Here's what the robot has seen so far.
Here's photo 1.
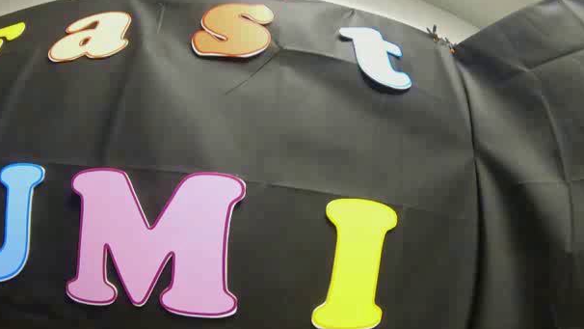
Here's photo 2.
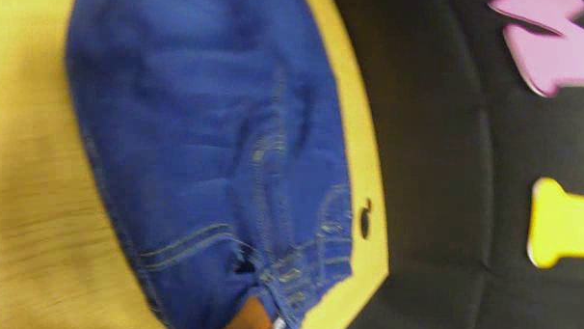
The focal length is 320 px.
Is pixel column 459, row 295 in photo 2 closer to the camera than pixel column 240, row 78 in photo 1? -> Yes
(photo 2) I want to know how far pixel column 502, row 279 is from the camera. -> 479 mm
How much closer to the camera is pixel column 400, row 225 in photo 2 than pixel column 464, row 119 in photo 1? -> 286 mm
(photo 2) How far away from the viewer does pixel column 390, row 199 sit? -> 629 mm
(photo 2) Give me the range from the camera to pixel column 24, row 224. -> 110 mm
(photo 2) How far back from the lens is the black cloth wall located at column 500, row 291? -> 482 mm
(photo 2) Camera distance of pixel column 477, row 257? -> 511 mm
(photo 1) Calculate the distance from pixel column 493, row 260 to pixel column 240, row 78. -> 846 mm
